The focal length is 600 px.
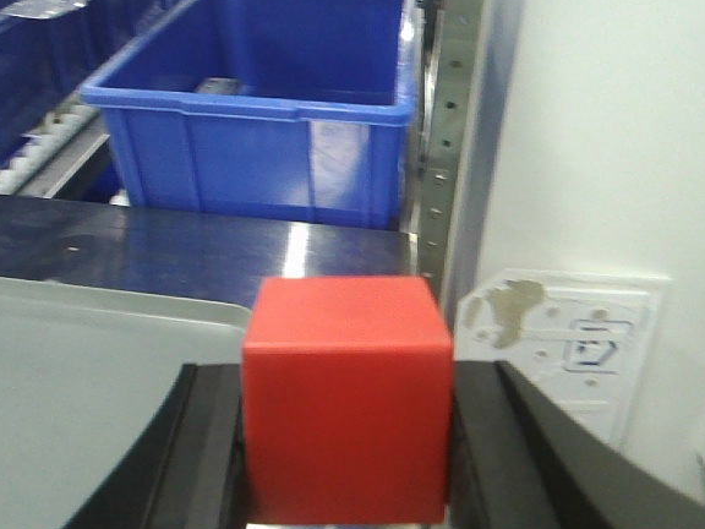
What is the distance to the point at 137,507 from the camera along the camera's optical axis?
0.08 m

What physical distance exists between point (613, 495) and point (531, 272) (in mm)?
881

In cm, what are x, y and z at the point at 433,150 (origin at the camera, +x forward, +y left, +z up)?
(77.0, -10.3, 14.6)

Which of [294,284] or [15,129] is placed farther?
[15,129]

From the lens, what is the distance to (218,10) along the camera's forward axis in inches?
38.43

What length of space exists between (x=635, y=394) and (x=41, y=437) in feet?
3.02

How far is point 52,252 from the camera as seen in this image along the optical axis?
1.967 feet

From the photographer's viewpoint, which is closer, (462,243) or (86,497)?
(86,497)

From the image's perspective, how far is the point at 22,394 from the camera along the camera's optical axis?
1.405 ft

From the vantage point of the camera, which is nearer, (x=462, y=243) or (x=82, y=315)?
(x=82, y=315)

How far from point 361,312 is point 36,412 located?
0.39 metres

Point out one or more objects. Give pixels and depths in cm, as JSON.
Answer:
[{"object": "red block", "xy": [348, 394], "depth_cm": 9.5}, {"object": "grey tray", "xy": [53, 394], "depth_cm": 43.0}, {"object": "socket", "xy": [566, 334], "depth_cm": 96.1}]

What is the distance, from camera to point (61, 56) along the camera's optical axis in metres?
0.94

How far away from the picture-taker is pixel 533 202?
34.65 inches

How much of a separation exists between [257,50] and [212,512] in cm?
103.1

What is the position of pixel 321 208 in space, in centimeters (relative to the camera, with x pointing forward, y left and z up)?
(68.6, 3.6, 6.3)

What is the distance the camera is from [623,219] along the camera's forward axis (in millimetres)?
877

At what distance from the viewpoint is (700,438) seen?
1.05 m
